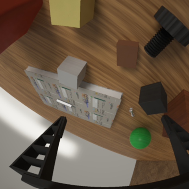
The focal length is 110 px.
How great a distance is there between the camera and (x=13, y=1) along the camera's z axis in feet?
0.24

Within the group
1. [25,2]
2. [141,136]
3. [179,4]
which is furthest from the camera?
[141,136]

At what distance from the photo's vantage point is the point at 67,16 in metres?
0.08

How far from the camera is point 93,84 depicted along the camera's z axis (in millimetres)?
203

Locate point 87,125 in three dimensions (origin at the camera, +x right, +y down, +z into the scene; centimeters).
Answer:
(-2.7, 11.0, 40.6)

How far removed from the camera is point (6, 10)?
0.07 m

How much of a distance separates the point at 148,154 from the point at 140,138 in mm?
398

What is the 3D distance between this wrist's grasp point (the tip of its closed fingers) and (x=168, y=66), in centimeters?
9.3

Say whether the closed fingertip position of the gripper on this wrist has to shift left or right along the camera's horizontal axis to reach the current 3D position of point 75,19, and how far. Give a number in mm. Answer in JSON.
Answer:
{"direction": "left", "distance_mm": 37}

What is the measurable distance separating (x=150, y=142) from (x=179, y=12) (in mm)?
394

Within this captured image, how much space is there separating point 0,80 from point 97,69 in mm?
558

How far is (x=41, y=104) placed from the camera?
428 mm

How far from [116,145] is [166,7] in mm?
560

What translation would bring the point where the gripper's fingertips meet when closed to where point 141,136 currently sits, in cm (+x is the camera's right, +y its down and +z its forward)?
(8.7, 7.4, 13.5)

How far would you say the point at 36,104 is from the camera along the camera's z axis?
454mm

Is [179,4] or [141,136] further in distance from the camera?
[141,136]

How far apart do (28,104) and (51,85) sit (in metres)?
0.39

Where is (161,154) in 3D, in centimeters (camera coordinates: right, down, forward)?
(32.4, 29.6, 44.3)

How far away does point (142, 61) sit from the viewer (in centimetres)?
13.0

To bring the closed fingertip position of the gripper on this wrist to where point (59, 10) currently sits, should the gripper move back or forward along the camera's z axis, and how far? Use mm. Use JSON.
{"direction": "back", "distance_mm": 21}

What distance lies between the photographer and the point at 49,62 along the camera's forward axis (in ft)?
0.65

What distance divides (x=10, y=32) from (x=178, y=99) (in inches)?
9.75

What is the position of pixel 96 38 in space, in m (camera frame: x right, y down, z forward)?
(0.001, -0.068, 0.129)

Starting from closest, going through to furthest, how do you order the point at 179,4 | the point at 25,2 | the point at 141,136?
the point at 179,4 < the point at 25,2 < the point at 141,136

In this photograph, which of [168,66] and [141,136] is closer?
[168,66]

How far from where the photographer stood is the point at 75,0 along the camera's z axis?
0.07 meters
